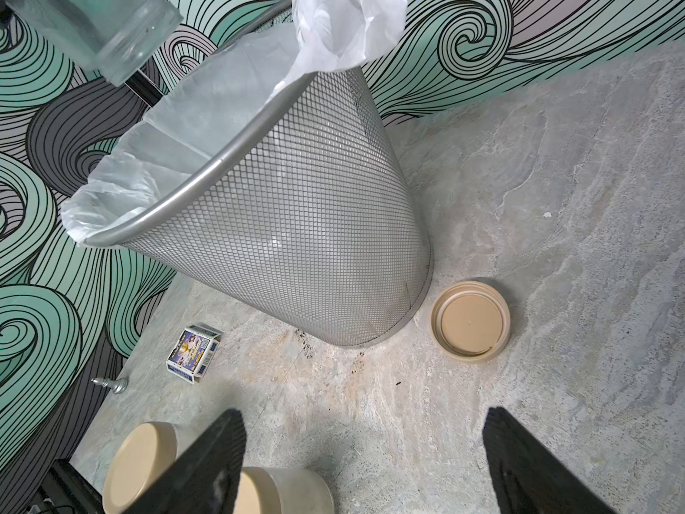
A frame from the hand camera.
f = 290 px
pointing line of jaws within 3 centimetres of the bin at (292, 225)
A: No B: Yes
A: No

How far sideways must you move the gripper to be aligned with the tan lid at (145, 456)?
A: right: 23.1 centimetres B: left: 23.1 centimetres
B: left: 23.1 centimetres

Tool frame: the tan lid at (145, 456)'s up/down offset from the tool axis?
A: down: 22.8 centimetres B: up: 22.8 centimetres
A: down: 22.8 centimetres

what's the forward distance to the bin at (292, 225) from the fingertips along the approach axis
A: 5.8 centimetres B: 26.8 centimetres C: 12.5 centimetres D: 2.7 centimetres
C: 12.5 centimetres

